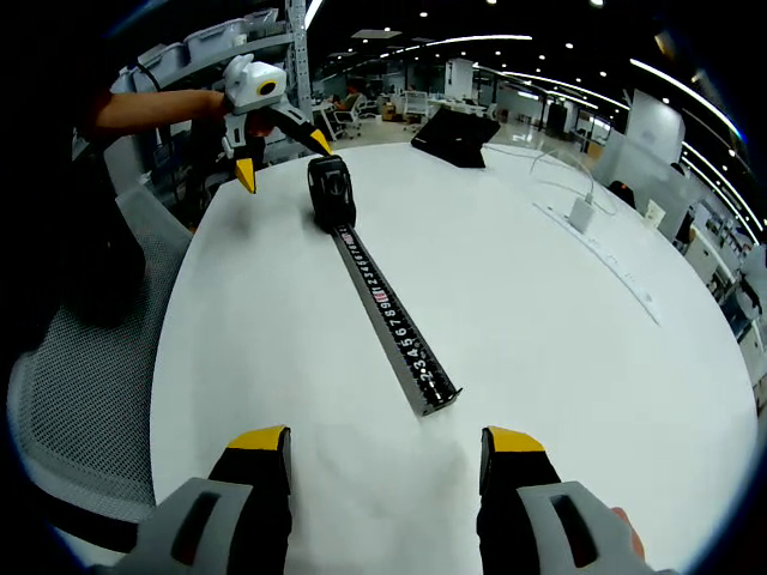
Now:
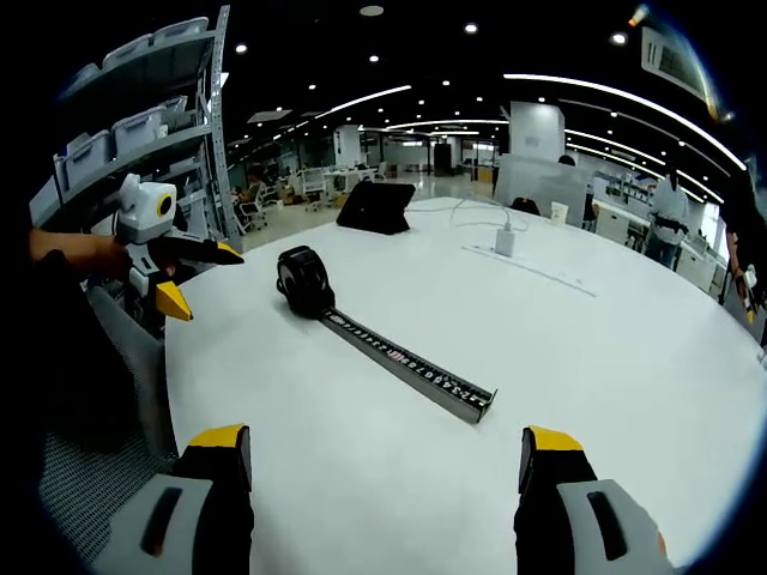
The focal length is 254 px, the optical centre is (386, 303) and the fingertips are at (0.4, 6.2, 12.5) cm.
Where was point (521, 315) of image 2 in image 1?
[560, 305]
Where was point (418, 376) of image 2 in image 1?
[388, 329]
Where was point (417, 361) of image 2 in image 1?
[399, 310]
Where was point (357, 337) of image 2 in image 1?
[355, 262]
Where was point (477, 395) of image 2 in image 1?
[438, 383]
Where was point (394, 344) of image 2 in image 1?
[386, 282]
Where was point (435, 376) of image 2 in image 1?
[407, 337]
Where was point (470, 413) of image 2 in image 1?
[419, 401]
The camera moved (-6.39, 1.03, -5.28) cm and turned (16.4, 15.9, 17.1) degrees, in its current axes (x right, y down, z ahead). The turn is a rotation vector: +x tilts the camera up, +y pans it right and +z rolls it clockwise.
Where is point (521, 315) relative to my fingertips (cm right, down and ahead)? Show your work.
In image 1: (560, 305)
Lens distortion: too large to triangulate
Depth by eye ~ 30.6 cm
Right of the camera ~ 18.1 cm
Down from the camera ~ 1.6 cm
From the fingertips = (right, down, depth) - fingertips = (18.1, 1.6, 30.6) - (0.4, 6.2, 12.5) = (17.7, -4.6, 18.1) cm
Between the fingers? no
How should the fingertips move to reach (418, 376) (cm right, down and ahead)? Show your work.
In image 1: (388, 329)
Lens distortion: small
Without the rotation = (388, 329) rotated by (-16.4, -15.9, -17.1) degrees = (334, 418)
Disparity in x = 334 - 418 = -84 px
Pixels from centre = 334 - 386 = -52 px
Depth = (focal length * move right - pixels from centre * move ahead) / disparity = (254 * (-6.39) - (-52) * (-5.28)) / (-84) = (-1623.06 - 274.56) / (-84) = -1897.62 / (-84) = 22.6 cm
Right of the camera ~ 3.0 cm
Down from the camera ~ 6.7 cm
From the fingertips = (right, down, depth) - fingertips = (3.0, 6.7, 22.6) - (0.4, 6.2, 12.5) = (2.6, 0.5, 10.1) cm
Between the fingers? no
